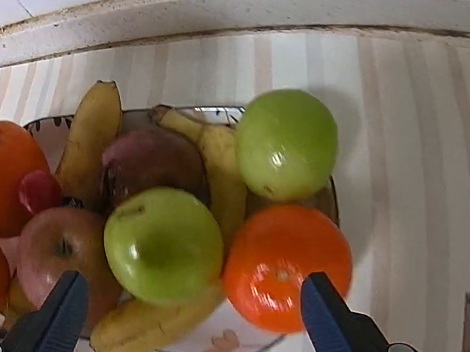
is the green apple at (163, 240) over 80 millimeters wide No
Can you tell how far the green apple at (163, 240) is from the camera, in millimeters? I'd say 161 millimeters.
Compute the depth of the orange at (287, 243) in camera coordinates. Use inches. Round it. It's about 6 inches away.
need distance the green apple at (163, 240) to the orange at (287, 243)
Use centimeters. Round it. It's about 6 centimeters.
